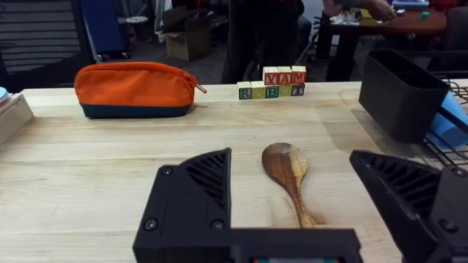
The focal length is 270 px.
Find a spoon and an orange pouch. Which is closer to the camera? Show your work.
Spoon: at (283, 159), depth: about 40.9 cm
Orange pouch: at (127, 90), depth: about 51.8 cm
Depths: 40.9 < 51.8
Closer: spoon
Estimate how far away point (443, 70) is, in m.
1.335
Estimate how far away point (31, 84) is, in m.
1.272
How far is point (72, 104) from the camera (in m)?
0.589
